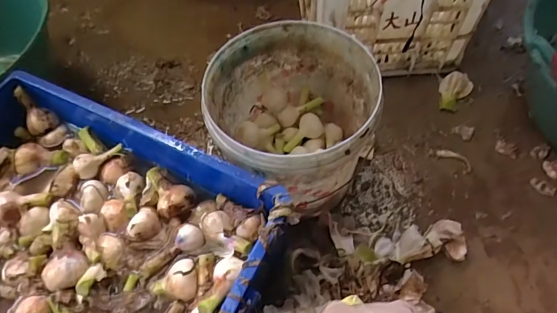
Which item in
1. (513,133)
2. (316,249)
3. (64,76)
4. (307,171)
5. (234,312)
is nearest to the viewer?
(234,312)

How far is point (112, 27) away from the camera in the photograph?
1.044 m

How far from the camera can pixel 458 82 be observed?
84.8 cm

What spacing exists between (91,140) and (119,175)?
8.1 cm

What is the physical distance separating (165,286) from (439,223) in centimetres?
46.9

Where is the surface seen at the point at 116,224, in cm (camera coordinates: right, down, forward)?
(-23.0, 9.8, 57.3)

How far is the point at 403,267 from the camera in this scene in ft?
2.024

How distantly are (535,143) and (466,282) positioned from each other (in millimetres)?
328

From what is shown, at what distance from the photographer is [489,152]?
78.6cm

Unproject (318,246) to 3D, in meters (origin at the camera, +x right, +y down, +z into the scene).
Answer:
(0.068, 0.153, 0.684)

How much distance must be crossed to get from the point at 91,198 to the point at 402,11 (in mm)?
641

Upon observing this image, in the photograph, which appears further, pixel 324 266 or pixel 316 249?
pixel 316 249

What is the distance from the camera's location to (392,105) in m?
0.863

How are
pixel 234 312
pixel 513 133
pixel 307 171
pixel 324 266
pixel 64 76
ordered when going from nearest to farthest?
pixel 234 312 < pixel 307 171 < pixel 324 266 < pixel 513 133 < pixel 64 76

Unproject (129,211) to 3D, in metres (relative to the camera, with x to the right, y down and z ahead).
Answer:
(-0.209, 0.076, 0.561)

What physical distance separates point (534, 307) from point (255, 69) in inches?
23.22

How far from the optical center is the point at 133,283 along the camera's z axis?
1.735 ft

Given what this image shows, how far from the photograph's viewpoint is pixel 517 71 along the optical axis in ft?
2.936

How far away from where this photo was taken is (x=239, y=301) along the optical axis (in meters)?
0.443

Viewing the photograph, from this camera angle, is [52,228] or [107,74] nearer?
[52,228]

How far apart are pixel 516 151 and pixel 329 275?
459mm

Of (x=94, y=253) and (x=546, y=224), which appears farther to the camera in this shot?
(x=546, y=224)

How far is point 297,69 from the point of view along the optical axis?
0.718 m
